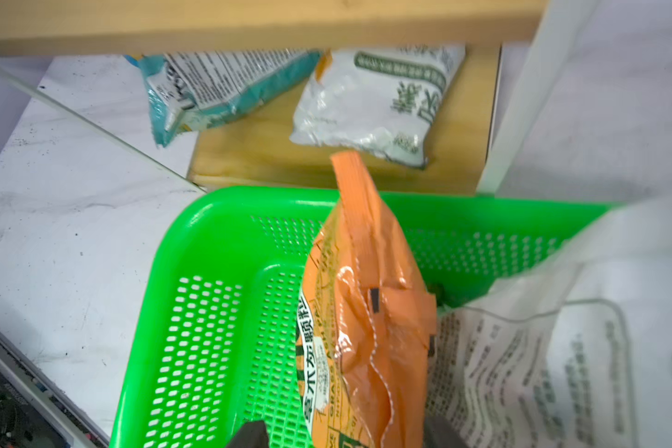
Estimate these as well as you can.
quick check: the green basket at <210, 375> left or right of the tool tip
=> left
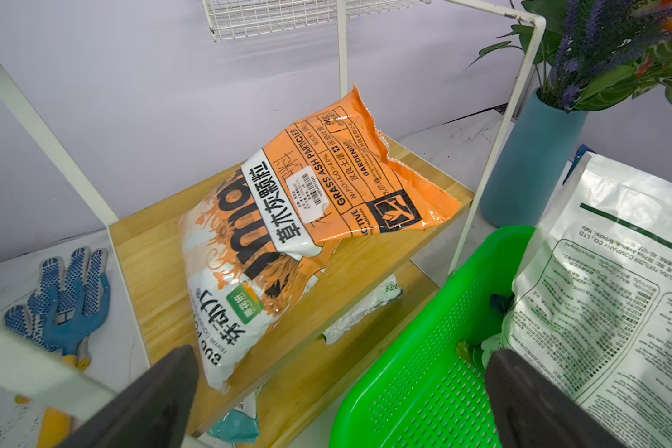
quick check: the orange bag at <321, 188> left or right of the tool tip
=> left
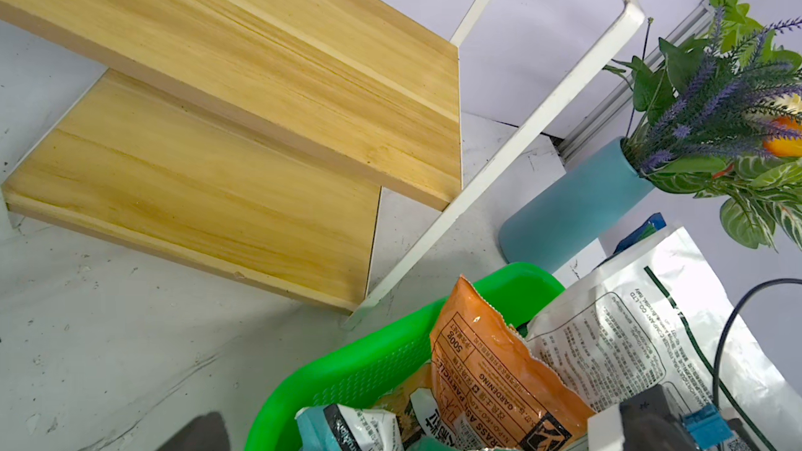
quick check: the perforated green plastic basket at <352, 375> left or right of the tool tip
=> left
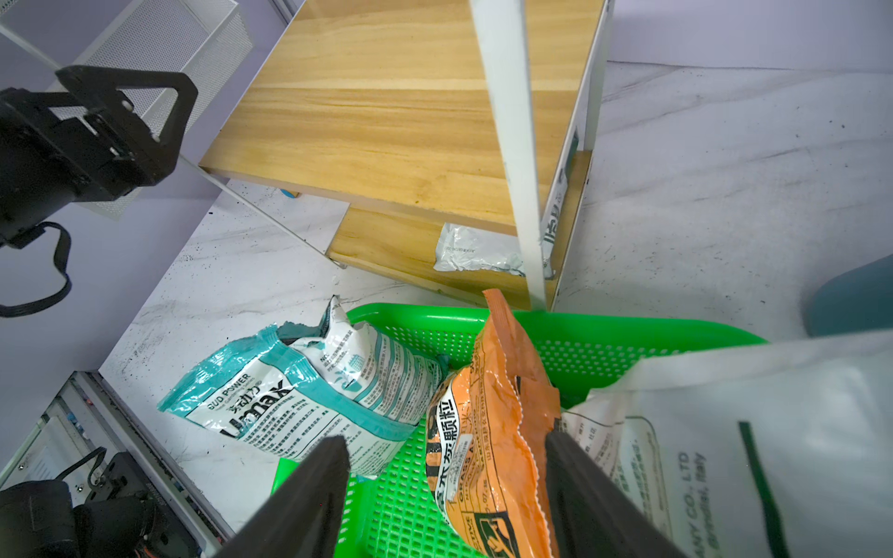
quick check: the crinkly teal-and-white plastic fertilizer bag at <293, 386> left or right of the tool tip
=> left
